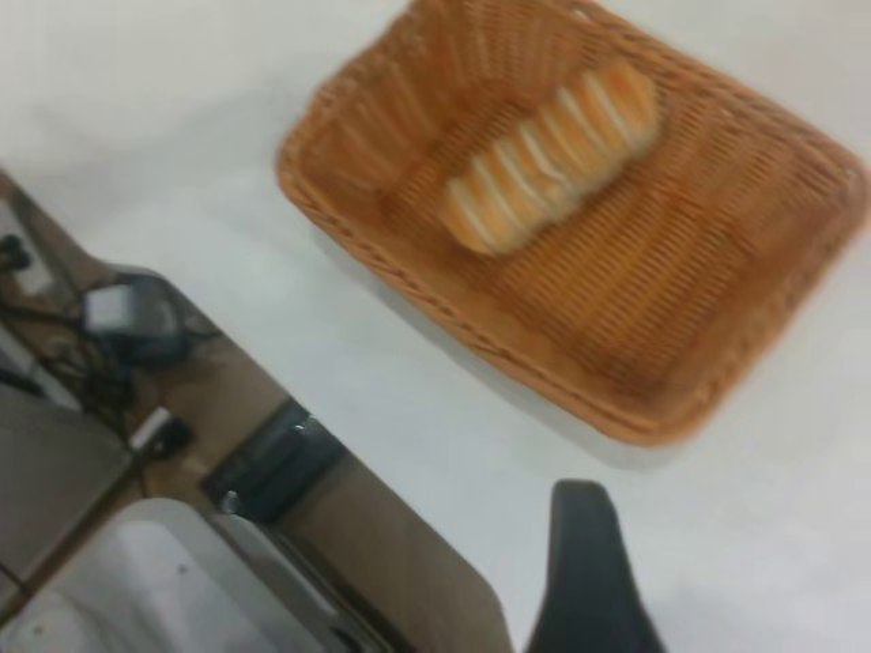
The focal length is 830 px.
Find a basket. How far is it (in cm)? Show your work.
Pixel: (762, 271)
Edges: (373, 44), (772, 343)
Apparent size = sqrt((772 - 373)^2 + (343 - 44)^2) = 499 px
Physical size ≈ 28.0 cm
Depth = focal length * physical size / apparent size = 830 * 28.0 / 499 = 46.6 cm
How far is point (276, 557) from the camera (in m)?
1.018
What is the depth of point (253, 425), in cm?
143.3
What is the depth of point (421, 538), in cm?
130.4
